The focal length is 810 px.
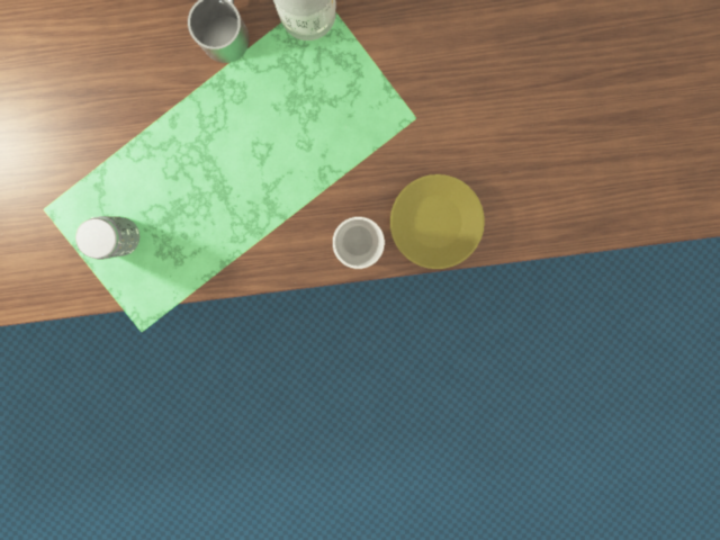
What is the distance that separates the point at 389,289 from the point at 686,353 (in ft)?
2.511

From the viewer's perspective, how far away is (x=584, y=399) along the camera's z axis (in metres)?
2.049

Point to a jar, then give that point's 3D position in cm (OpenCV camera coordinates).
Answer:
[107, 236], at (-36.0, -4.7, 115.8)

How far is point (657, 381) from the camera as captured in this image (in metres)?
2.049

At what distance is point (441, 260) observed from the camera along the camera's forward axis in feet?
4.194

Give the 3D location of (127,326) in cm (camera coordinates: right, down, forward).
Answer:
(-57.7, 14.1, 202.1)

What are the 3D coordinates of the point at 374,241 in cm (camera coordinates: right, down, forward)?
(2.2, -4.5, 127.2)

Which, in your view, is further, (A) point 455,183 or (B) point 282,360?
(B) point 282,360

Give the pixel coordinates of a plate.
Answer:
(437, 222)

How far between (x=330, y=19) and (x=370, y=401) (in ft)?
3.576

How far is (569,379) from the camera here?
204.5 centimetres

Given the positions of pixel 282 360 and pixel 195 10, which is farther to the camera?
pixel 282 360

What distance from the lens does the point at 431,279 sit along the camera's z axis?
79.67 inches

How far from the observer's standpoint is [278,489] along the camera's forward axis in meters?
2.054

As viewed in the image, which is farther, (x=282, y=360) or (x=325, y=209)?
(x=282, y=360)

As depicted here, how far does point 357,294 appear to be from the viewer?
79.66 inches

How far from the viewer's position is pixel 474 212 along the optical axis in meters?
1.274

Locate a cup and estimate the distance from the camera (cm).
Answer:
[358,242], 128.7 cm

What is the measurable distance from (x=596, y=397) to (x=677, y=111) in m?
0.959

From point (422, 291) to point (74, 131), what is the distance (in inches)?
39.41
